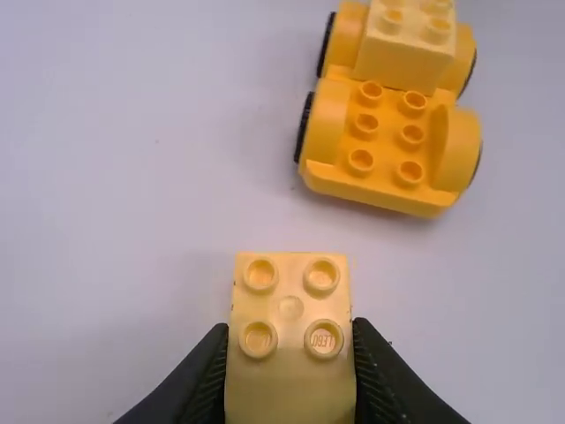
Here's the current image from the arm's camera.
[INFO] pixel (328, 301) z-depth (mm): 93
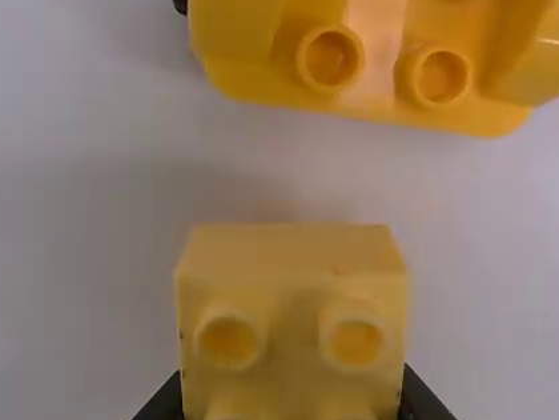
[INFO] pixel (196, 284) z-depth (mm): 70
